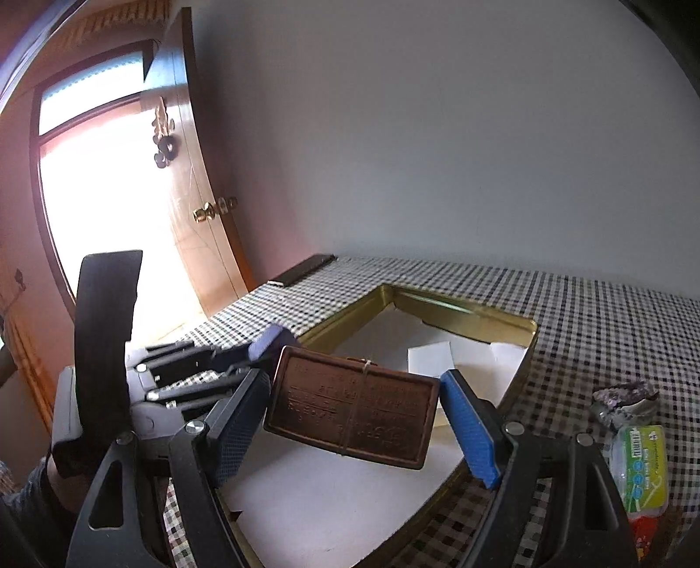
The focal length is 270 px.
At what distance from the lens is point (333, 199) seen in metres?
0.605

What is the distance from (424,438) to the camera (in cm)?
9.7

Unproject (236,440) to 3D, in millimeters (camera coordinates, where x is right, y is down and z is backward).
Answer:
(-40, 47, -76)

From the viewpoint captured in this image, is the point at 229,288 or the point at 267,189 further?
the point at 229,288

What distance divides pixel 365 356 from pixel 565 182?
388 mm

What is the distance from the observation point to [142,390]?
105mm

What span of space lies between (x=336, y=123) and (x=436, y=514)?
0.640 metres

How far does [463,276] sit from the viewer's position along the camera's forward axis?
16.28 inches

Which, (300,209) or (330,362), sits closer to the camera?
(330,362)

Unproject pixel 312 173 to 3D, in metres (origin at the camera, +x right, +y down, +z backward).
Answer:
(-0.100, -0.312, -0.603)

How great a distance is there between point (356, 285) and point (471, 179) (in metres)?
0.276

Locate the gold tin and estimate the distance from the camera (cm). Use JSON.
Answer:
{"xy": [460, 306], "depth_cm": 26.4}

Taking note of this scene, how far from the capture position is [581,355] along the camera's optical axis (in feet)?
0.657

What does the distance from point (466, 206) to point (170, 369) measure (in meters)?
0.467

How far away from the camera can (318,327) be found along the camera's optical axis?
0.279 metres

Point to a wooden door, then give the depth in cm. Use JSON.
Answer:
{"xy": [197, 219], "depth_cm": 76.5}

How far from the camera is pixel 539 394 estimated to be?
7.30 inches

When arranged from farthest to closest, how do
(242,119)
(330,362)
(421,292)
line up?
(242,119), (421,292), (330,362)

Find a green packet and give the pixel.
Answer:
(643, 468)

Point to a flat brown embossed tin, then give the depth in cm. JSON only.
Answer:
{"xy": [350, 415], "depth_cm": 10.3}

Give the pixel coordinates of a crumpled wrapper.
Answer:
(621, 402)

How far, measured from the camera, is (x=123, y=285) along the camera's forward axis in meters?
0.073
